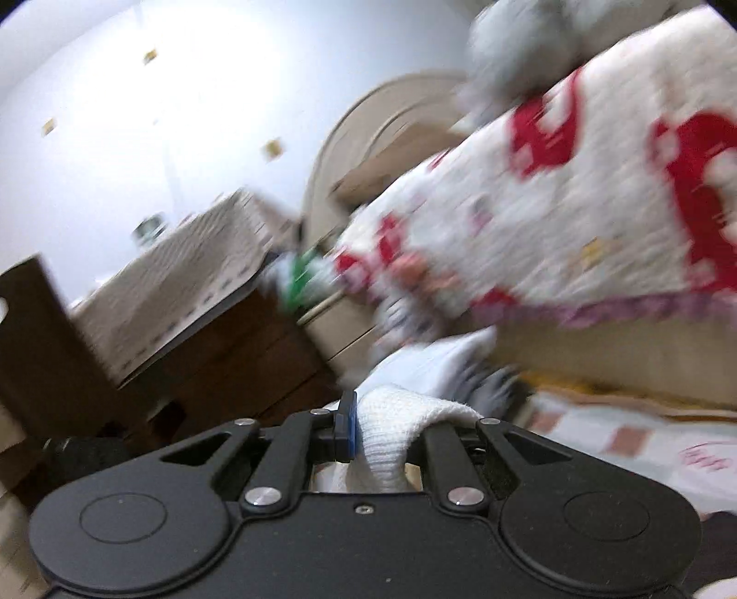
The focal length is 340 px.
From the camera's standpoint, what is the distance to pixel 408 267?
87.7 centimetres

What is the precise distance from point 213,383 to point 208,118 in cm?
127.2

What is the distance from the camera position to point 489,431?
8.2 centimetres

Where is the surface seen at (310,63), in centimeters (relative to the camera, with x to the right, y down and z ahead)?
(-27.0, -134.3, 139.8)

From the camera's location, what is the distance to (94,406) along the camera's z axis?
1.998 feet

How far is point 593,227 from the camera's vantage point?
0.443 metres

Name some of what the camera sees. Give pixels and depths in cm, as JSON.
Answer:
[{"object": "mat", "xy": [621, 442], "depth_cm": 43.3}]

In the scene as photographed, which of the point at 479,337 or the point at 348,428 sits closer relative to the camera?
the point at 348,428

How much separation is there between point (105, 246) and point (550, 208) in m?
1.672

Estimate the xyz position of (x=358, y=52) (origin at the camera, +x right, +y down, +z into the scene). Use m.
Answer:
(-0.023, -1.495, 1.473)

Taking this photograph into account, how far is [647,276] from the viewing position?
38.5cm

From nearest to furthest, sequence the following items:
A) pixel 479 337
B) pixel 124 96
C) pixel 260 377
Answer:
pixel 479 337 → pixel 260 377 → pixel 124 96

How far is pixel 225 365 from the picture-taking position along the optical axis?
31.67 inches

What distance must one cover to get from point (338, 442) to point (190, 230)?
2.334 ft

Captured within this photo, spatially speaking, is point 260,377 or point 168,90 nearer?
point 260,377

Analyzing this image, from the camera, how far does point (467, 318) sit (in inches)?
34.97

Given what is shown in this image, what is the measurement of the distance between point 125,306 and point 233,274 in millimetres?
256

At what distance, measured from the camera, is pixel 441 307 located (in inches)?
35.83
